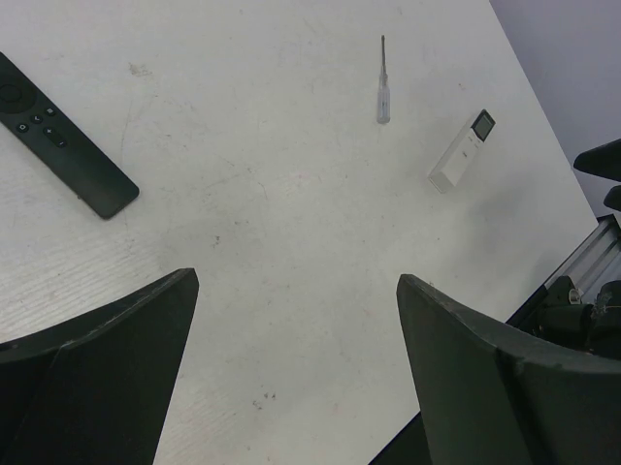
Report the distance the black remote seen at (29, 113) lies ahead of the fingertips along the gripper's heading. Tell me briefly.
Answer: Estimated 175 millimetres.
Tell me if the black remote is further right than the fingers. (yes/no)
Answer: No.
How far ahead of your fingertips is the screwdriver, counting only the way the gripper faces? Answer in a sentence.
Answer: I'd say 370 millimetres.
